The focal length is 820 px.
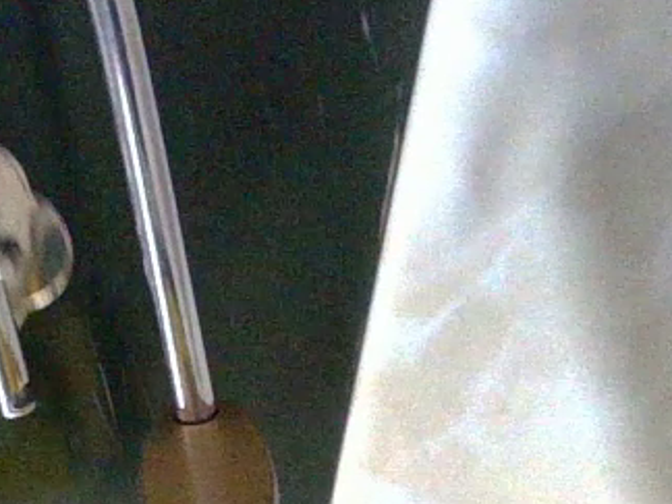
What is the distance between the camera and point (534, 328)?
9.4 centimetres

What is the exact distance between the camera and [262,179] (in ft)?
0.37

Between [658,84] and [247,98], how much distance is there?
48mm

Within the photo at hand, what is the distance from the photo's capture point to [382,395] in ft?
0.38

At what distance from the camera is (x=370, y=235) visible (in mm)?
118

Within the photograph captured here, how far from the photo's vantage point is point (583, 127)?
9.0 centimetres

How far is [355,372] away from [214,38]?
0.166 feet

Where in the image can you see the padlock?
(214, 492)

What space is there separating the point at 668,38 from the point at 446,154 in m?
0.03

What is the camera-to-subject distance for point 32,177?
9.7cm

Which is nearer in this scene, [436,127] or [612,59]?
[612,59]

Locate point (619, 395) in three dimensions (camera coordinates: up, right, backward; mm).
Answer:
(-14, 28, -84)

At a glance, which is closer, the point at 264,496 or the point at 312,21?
the point at 264,496

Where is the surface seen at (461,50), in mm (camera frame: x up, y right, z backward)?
(25, 15, -107)

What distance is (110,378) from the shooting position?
10.6 cm

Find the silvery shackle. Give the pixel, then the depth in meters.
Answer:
(129, 90), 0.086 meters

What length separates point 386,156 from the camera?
4.57 inches

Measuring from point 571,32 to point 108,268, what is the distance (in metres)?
0.06
